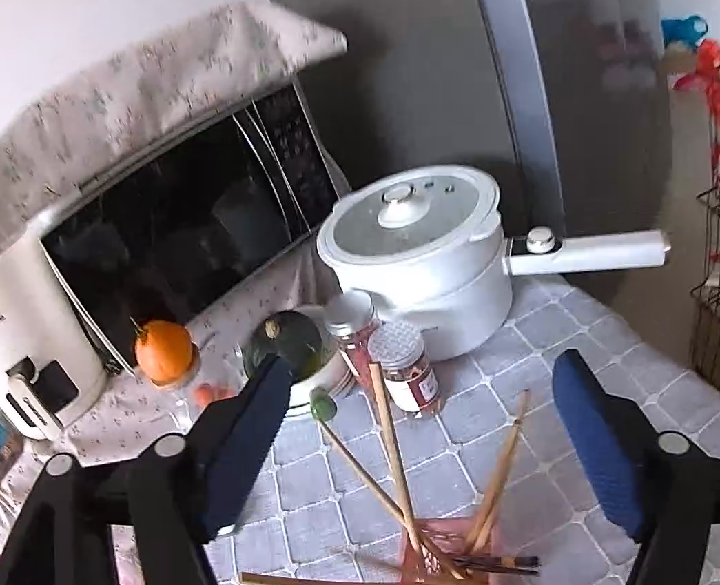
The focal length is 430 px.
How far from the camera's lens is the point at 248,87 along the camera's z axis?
53.3 centimetres

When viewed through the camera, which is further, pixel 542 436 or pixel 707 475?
pixel 542 436

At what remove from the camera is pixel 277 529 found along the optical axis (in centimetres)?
43.3

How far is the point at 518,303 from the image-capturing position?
0.564 m

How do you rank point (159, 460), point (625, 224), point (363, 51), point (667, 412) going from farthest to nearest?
point (625, 224) > point (363, 51) > point (667, 412) > point (159, 460)

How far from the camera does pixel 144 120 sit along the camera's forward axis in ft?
1.539

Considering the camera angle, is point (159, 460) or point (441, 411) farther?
point (441, 411)

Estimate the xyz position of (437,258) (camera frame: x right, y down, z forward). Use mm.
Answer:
(80, -36, 436)

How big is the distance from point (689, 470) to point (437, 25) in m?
0.649

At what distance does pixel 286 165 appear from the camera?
2.077ft

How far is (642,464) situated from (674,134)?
1.873 metres

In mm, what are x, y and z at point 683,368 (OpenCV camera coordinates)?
(363, 98, 376)

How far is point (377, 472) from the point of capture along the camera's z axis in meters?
0.454

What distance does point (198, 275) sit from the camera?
0.609 meters

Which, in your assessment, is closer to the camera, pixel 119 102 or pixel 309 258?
pixel 119 102

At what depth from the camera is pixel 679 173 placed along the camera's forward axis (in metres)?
1.107

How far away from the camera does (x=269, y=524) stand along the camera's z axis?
0.441 metres

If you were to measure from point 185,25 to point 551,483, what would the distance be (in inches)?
27.68

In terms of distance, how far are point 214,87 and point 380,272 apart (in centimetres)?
34.3

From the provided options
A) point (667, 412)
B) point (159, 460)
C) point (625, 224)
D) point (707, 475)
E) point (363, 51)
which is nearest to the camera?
point (707, 475)

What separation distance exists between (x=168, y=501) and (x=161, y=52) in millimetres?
563

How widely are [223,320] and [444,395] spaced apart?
0.383 meters

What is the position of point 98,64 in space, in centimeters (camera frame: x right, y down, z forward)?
(-35.1, -27.5, 41.3)
